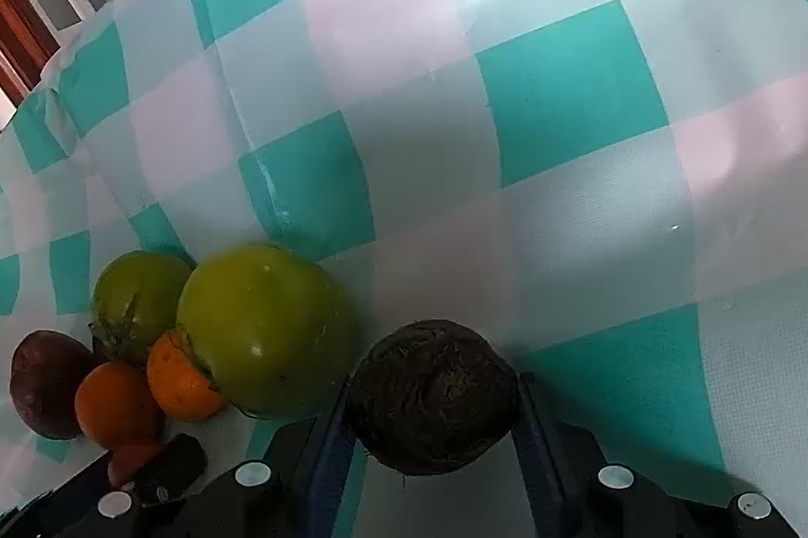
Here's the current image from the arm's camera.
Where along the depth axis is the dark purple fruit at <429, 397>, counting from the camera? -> about 10.6 cm
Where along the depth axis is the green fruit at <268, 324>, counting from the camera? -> about 13.3 cm
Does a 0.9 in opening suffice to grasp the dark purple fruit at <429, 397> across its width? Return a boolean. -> false
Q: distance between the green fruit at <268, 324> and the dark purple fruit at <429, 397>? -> about 5.6 cm
